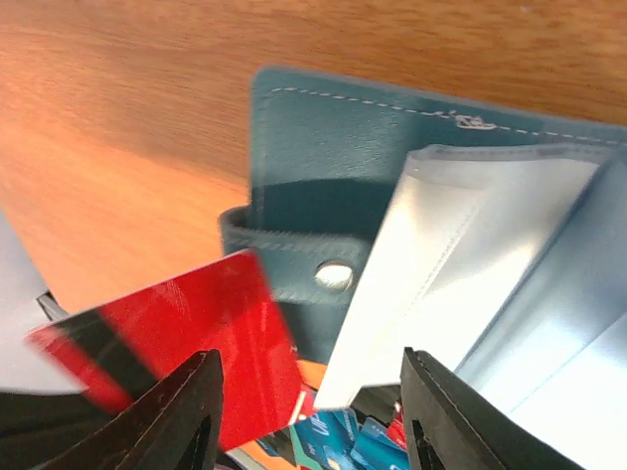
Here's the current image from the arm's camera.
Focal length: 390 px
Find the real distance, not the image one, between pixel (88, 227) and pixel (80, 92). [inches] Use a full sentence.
Between pixel (88, 227) and pixel (80, 92), the distance is 5.0 inches.

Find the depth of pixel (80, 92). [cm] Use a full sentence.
Seen from the camera, pixel (80, 92) lies at a depth of 19.2 centimetres.

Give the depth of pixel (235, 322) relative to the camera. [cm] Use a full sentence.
Along the camera's viewing axis, pixel (235, 322) is 10.2 centimetres out.

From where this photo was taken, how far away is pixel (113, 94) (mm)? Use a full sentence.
The camera is separated from pixel (113, 94) by 176 millimetres.

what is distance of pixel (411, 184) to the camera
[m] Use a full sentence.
The range from the camera to pixel (411, 184) is 0.077 metres.

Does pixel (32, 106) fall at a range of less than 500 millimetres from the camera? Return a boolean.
true

